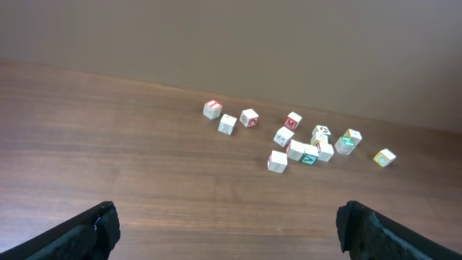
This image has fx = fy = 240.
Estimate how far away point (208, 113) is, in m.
0.54
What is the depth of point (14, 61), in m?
0.54
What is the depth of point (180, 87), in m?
0.62
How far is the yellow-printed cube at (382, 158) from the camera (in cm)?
54.7
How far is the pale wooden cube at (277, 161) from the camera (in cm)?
45.7
